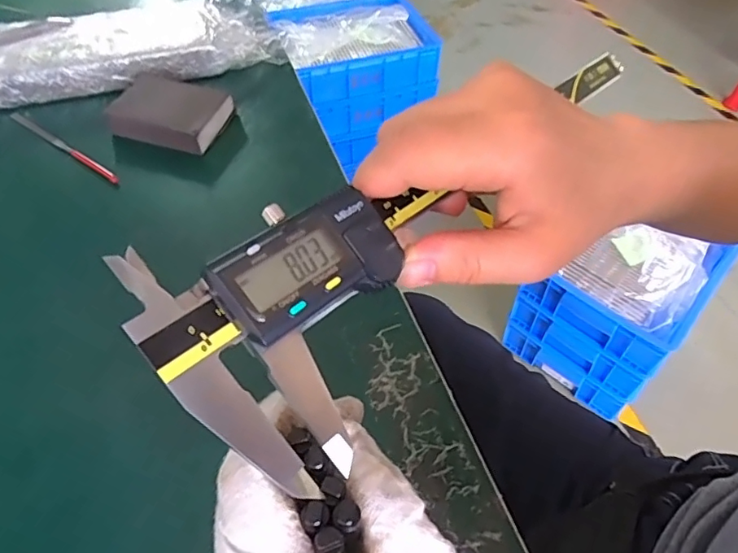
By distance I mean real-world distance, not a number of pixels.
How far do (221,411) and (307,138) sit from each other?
15.80 inches

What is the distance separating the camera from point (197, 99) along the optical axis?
50.7cm

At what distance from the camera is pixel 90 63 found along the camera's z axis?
1.751ft

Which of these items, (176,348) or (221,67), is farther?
(221,67)

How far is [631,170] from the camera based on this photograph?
0.208m

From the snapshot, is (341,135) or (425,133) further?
(341,135)

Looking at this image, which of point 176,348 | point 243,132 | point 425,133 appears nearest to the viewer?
point 176,348

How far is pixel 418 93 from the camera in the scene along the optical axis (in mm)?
1291

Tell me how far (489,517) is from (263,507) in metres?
0.203

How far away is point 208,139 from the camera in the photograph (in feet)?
1.644

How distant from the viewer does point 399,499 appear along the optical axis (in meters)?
0.160

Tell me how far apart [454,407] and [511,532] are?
0.081 metres

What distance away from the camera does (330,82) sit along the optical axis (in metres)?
1.211

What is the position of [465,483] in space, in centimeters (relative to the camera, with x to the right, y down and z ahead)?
(5.9, 12.6, 32.2)

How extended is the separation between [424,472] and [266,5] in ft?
4.907

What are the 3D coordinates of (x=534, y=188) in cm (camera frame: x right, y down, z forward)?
(5.6, -3.0, 17.6)

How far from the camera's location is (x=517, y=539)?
0.302 metres

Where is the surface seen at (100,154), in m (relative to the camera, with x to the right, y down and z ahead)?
(-0.242, -0.111, 0.503)

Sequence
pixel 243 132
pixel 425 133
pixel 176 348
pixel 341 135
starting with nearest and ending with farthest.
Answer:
1. pixel 176 348
2. pixel 425 133
3. pixel 243 132
4. pixel 341 135

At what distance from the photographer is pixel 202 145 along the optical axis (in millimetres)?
500

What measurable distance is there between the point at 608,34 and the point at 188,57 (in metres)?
1.927

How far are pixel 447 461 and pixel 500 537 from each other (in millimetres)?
52

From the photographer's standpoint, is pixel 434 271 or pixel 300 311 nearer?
pixel 300 311
